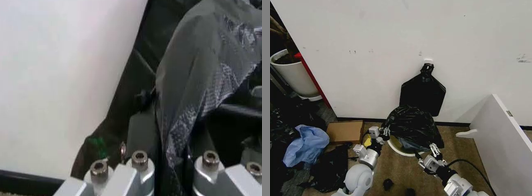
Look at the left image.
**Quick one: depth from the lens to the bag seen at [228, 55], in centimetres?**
11.0

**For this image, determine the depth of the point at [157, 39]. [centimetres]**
34.4

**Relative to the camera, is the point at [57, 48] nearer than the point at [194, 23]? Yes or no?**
No.

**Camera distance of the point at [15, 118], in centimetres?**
41.5

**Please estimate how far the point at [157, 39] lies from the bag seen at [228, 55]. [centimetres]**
24.2

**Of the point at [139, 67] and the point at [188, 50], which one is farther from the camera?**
point at [139, 67]

